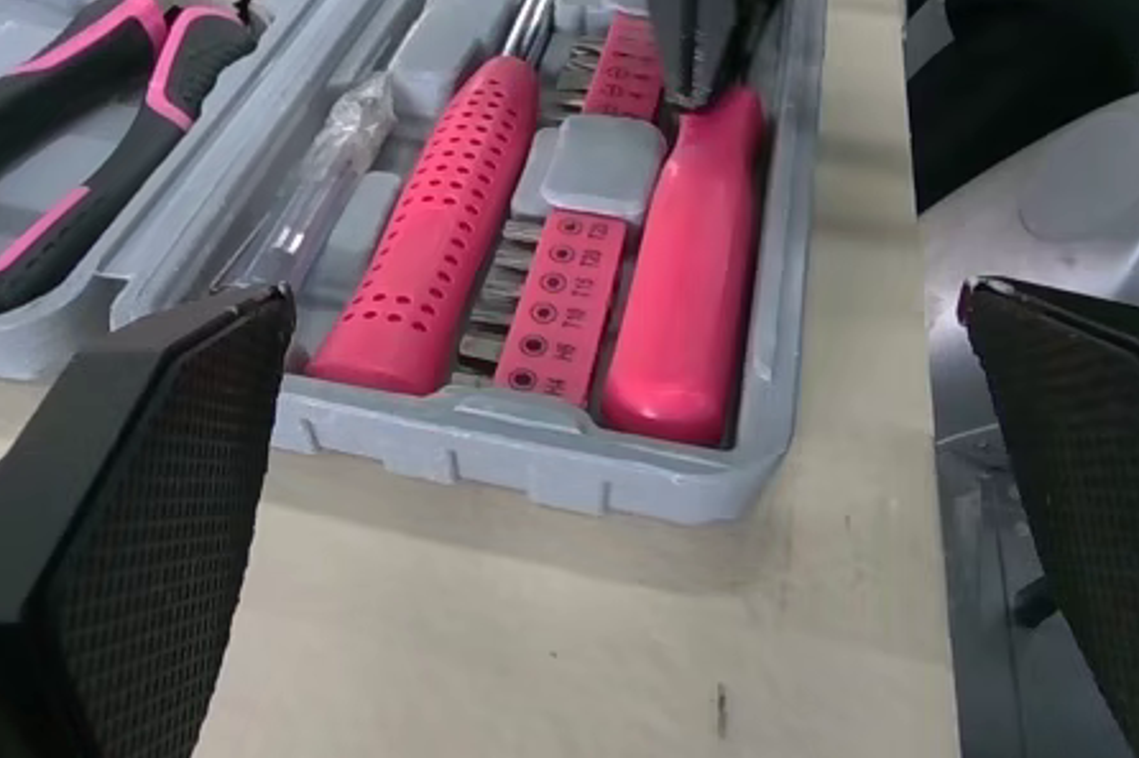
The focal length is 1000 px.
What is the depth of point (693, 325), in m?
0.177
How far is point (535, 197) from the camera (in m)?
0.209
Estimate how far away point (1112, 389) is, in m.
0.077
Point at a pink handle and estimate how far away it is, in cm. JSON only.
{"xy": [672, 371], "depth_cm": 16.8}
